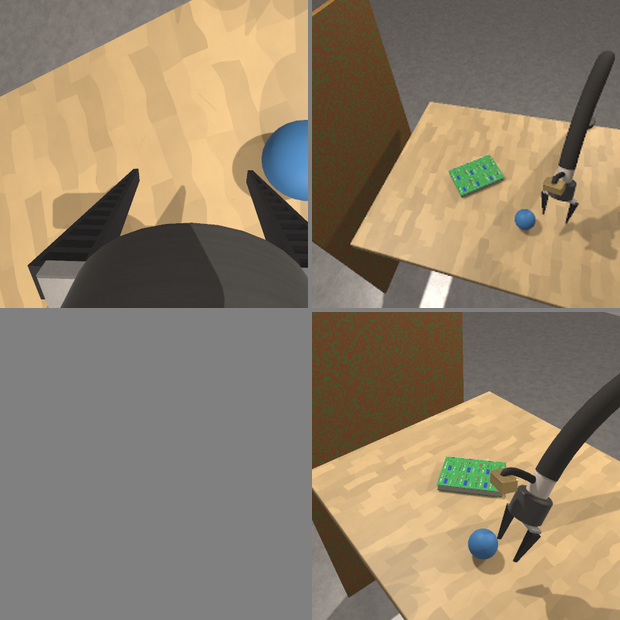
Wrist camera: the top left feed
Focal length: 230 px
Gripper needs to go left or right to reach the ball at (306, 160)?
right
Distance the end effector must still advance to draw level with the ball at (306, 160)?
2.8 cm
